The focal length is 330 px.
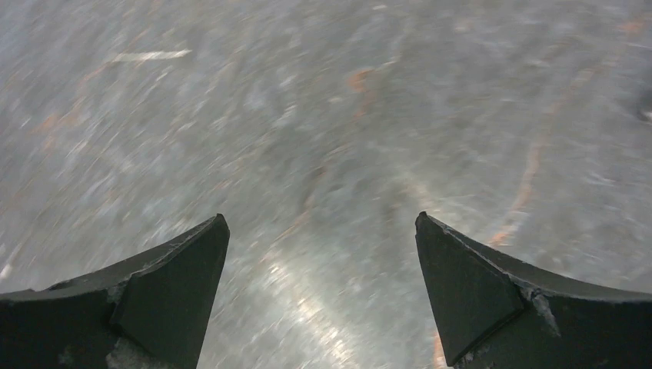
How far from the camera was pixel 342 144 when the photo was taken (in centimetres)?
24.1

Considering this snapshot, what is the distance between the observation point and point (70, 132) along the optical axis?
27.1 centimetres

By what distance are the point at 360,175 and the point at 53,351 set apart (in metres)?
0.199

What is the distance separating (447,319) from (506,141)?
159mm

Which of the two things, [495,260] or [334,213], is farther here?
[334,213]

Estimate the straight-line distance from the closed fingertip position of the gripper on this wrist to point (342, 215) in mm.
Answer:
93

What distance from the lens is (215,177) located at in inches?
10.00

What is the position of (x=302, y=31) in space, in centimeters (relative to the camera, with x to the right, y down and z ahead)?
(-1.6, -11.4, 24.5)

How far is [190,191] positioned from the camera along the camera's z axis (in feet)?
0.843

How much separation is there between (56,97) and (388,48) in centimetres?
27.1

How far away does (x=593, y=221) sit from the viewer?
218mm

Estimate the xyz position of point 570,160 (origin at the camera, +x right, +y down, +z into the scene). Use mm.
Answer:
(165, -17, 220)

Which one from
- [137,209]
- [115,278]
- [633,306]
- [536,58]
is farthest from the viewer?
[137,209]

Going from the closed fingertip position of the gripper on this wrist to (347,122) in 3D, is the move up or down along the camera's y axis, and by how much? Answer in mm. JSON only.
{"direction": "up", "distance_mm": 62}

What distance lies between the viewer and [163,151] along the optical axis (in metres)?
0.260

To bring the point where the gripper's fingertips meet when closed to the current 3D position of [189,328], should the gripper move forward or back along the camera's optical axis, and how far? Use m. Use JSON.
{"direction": "back", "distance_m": 0.041}

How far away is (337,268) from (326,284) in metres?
0.014

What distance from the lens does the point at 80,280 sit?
8.0 centimetres

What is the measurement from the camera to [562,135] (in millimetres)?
221

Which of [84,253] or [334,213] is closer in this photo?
[334,213]

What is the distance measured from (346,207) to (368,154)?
0.136 ft

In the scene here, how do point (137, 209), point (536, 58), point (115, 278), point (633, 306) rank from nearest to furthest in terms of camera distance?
1. point (633, 306)
2. point (115, 278)
3. point (536, 58)
4. point (137, 209)

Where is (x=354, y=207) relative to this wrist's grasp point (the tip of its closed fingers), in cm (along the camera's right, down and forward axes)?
(2.3, -0.1, 9.0)

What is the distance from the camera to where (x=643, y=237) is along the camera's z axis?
214mm

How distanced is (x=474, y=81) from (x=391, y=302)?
0.543ft

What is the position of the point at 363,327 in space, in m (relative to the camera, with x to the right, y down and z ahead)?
(0.028, 0.103, 0.239)

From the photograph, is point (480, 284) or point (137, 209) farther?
point (137, 209)
